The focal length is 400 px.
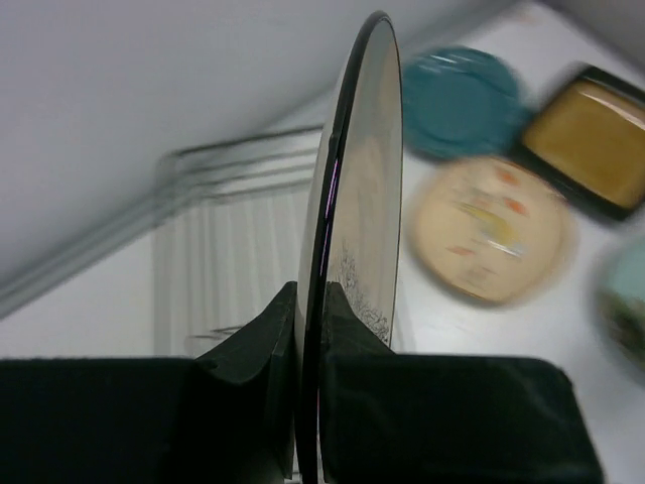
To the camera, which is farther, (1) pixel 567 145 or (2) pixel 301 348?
(1) pixel 567 145

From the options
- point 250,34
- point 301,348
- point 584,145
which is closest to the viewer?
point 301,348

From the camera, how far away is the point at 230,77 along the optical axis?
530 mm

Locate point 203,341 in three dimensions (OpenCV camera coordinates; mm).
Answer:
(-158, 122, 509)

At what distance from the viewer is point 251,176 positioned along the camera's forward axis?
0.588 meters

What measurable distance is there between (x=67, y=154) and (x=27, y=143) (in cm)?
4.4

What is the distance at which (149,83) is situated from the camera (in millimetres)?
477

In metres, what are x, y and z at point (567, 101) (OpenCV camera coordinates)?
(0.350, -0.210, 0.561)

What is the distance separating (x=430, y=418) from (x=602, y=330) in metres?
0.550

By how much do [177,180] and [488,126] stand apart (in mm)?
466

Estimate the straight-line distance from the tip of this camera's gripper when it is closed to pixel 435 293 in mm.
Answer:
385

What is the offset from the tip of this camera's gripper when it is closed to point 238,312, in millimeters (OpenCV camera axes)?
(-108, 69, 368)

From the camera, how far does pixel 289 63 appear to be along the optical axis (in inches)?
22.21

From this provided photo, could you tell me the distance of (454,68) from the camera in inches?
23.73

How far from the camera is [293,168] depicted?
0.586 meters

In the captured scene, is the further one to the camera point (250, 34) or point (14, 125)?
point (250, 34)

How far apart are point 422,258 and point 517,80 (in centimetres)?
31.0

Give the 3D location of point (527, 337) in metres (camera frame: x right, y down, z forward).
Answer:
(0.245, 0.109, 0.473)

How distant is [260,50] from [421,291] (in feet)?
1.255

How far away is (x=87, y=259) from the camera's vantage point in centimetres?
57.5

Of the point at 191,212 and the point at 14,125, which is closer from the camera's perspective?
the point at 14,125

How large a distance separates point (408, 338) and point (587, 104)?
42.4cm

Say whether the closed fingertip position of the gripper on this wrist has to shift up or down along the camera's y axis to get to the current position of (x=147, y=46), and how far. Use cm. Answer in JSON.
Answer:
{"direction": "up", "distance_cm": 24.3}

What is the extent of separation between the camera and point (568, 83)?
1.869ft

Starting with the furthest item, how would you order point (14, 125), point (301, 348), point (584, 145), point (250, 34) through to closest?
point (584, 145), point (250, 34), point (14, 125), point (301, 348)

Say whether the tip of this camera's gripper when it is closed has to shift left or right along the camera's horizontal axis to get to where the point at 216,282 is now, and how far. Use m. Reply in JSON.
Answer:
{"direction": "left", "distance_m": 0.142}

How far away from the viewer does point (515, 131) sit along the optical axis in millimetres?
548
